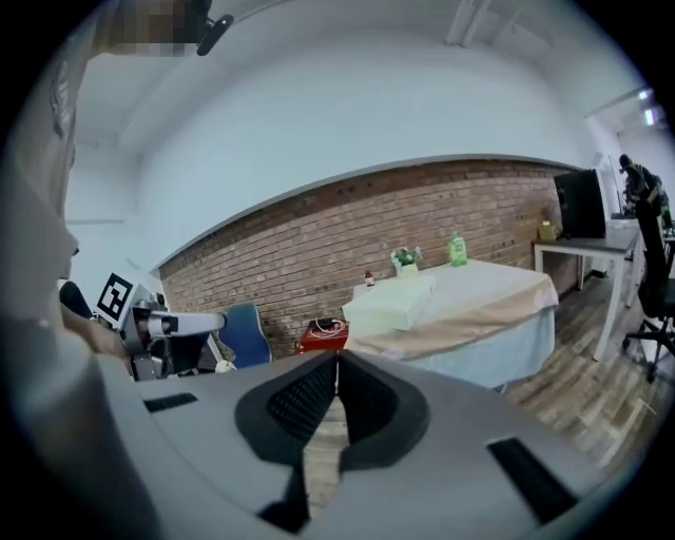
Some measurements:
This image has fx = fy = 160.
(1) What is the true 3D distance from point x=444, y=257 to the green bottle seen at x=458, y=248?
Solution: Approximately 160mm.
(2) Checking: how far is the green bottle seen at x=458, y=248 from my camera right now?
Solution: Approximately 790mm.
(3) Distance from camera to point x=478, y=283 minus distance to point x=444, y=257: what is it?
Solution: -422mm.
